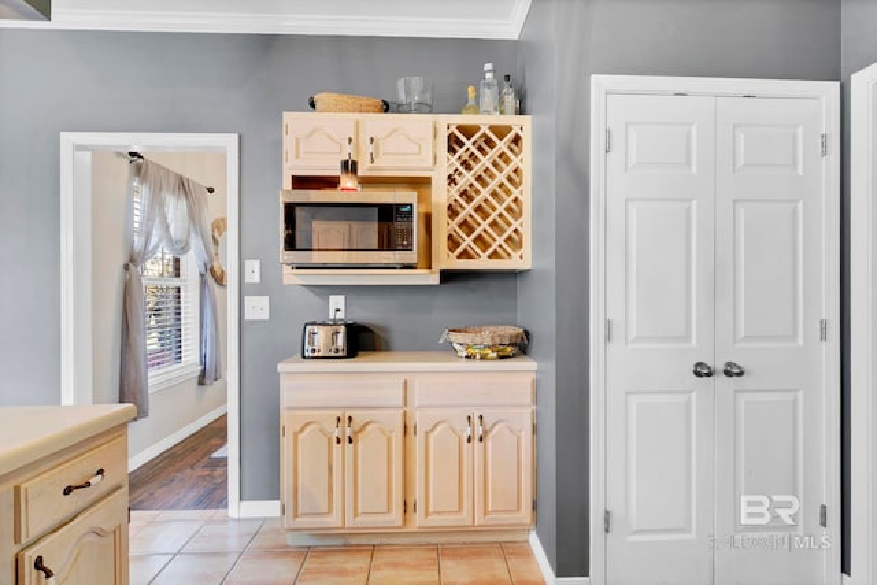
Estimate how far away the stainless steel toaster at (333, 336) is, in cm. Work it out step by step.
Endpoints: (301, 340), (358, 340)
Actual size ≈ 28.4 cm
Size in the image = 358 - 301 = 57 px
Focal length ≈ 500 px
Distance = focal length × actual size / size in the image = 500 × 28.4 / 57 = 249.1 cm
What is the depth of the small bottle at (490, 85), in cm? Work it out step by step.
Endpoints: (489, 62), (489, 114)
Actual size ≈ 26.7 cm
Size in the image = 114 - 62 = 52 px
Distance = focal length × actual size / size in the image = 500 × 26.7 / 52 = 256.7 cm
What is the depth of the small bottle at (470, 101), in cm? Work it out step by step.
Endpoints: (470, 85), (470, 114)
Actual size ≈ 15.3 cm
Size in the image = 114 - 85 = 29 px
Distance = focal length × actual size / size in the image = 500 × 15.3 / 29 = 263.8 cm
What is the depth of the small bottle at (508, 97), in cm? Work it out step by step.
Endpoints: (509, 74), (509, 115)
Actual size ≈ 21.1 cm
Size in the image = 115 - 74 = 41 px
Distance = focal length × actual size / size in the image = 500 × 21.1 / 41 = 257.3 cm
